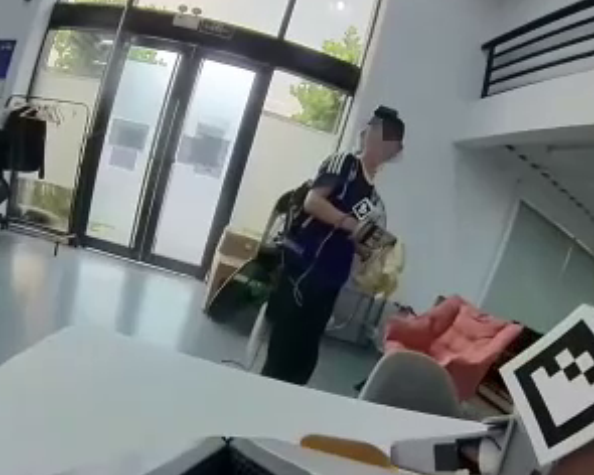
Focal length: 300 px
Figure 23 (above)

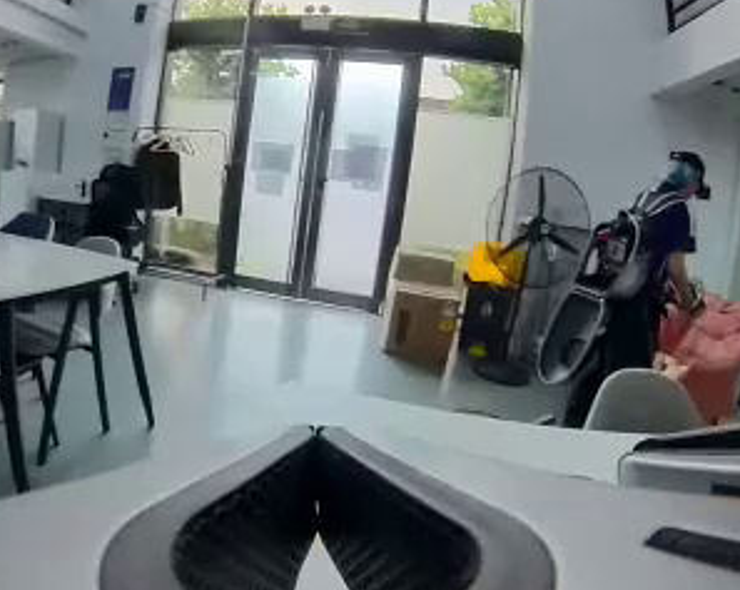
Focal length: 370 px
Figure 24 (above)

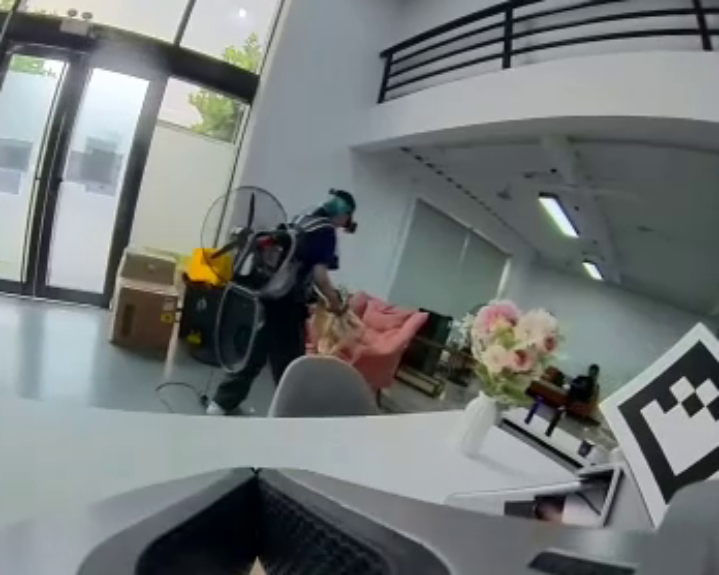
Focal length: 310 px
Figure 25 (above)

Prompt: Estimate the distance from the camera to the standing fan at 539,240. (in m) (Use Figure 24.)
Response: 2.32

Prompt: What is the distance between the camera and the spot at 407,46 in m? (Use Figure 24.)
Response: 2.91

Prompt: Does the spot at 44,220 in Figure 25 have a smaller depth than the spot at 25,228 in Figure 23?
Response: Yep

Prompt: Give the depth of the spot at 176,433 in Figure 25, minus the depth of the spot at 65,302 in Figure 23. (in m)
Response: -1.36

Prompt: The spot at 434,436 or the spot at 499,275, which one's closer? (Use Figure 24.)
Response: spot at 434,436

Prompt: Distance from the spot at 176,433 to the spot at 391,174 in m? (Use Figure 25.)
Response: 3.93

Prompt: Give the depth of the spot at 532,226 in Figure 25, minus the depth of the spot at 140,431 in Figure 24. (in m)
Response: 3.64

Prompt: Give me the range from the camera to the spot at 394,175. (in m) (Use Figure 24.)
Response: 3.21

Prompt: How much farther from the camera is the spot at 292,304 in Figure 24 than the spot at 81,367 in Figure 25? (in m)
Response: 1.99

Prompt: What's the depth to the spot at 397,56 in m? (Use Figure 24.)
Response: 2.98

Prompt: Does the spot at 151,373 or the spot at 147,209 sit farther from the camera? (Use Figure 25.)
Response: spot at 147,209

